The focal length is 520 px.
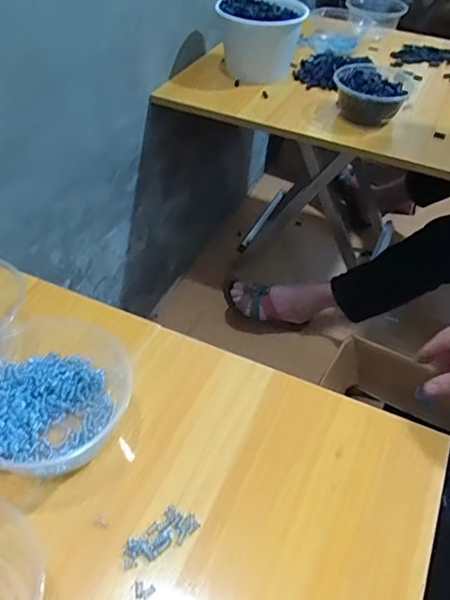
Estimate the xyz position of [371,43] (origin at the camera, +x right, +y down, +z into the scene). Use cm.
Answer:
(31.1, -54.6, 111.2)

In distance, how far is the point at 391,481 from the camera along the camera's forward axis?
44.1cm

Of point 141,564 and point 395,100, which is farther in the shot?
point 395,100

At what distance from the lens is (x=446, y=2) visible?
1.555m

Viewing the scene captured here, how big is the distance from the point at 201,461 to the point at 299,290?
713mm

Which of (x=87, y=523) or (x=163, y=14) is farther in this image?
(x=163, y=14)

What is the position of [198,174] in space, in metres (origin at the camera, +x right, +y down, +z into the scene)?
(-0.064, -0.308, 1.272)

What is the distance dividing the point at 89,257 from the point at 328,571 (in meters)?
0.688

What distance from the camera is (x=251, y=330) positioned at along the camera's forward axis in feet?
3.906

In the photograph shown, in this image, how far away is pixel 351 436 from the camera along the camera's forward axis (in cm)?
46.1

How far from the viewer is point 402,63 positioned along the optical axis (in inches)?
41.34

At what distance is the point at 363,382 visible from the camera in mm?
1001

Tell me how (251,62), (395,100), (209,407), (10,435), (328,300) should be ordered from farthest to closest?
(328,300)
(251,62)
(395,100)
(209,407)
(10,435)

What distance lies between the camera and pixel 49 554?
387mm

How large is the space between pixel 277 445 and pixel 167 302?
2.492ft

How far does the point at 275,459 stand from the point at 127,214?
694 millimetres

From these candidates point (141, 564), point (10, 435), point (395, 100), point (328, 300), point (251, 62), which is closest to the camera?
point (141, 564)

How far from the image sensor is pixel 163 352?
516mm

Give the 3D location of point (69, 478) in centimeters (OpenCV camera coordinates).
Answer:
(-12.8, 14.7, 42.4)

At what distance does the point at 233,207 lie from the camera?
1.431 m

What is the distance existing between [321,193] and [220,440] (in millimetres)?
768

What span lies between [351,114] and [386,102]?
0.218 ft

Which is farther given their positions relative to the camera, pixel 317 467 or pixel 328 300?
pixel 328 300
